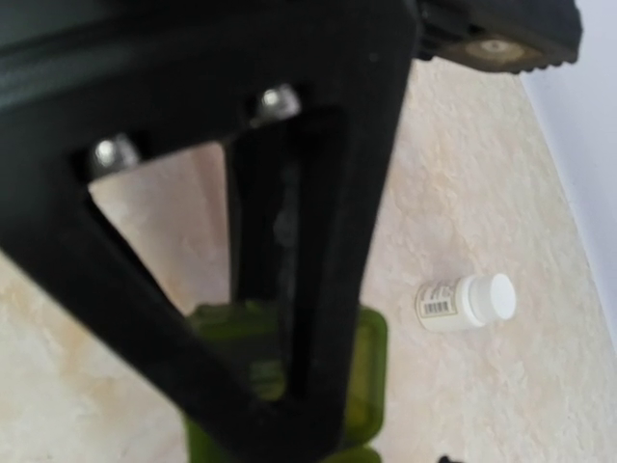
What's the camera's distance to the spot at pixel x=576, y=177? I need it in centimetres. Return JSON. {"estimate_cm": 52.7}
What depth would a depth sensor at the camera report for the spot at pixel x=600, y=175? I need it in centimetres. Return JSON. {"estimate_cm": 50.4}
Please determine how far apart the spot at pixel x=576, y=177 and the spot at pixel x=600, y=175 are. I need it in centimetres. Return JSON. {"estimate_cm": 2.9}
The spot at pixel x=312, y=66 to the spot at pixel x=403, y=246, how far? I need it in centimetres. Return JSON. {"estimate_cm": 28.1}
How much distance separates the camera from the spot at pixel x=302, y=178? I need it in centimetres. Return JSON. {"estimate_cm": 7.5}
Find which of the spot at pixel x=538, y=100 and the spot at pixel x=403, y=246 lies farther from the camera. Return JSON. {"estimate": "spot at pixel x=538, y=100"}
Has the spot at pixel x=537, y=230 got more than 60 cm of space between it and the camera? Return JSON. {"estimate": false}
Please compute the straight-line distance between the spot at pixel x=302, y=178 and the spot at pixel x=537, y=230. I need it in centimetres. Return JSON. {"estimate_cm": 43.4}
